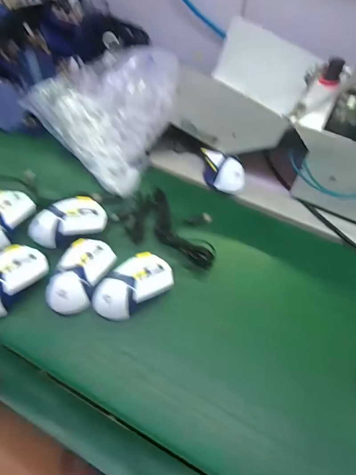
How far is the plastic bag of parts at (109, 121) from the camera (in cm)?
63.7
